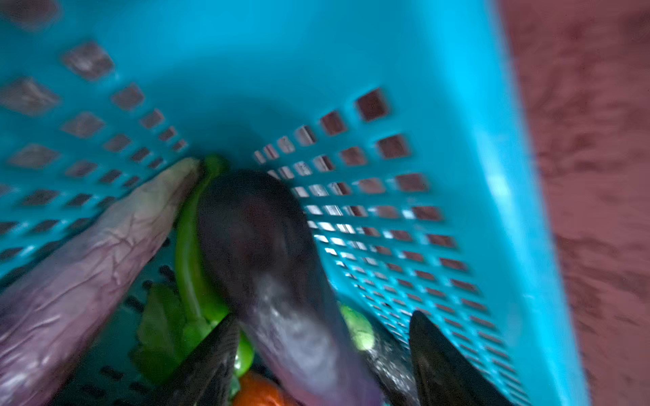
So in this frame, is the gripper off to the right or the left of the teal basket at pixel (360, 97)?

left

Say whether the teal basket at pixel (360, 97) appears up or down from the dark purple eggplant at pixel (265, 271) in the image.

up

Is moving left what the dark purple eggplant at pixel (265, 271) must do to come in line with the stationary gripper?

no

to bring the dark purple eggplant at pixel (265, 271) to the teal basket at pixel (360, 97), closer to camera or farther from camera?

closer

